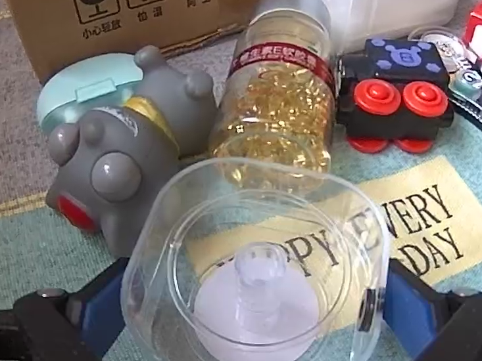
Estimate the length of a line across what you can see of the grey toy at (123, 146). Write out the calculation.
Actual size ≈ 7.2 cm
Endpoints: (69, 221), (179, 70)
Size in the image = √((179 - 69)² + (221 - 70)²) = 187 px
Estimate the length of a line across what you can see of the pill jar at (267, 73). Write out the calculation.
Actual size ≈ 4.1 cm
Endpoints: (230, 68), (334, 84)
Size in the image = √((334 - 230)² + (84 - 68)²) = 105 px
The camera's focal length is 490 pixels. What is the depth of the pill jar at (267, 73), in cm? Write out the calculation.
Distance = focal length × actual size / size in the image = 490 × 4.1 / 105 = 19.1 cm
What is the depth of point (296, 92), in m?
0.181
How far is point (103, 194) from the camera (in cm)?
16.2
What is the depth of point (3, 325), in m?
0.086
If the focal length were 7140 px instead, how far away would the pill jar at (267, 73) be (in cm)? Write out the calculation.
Distance = focal length × actual size / size in the image = 7140 × 4.1 / 105 = 278.8 cm
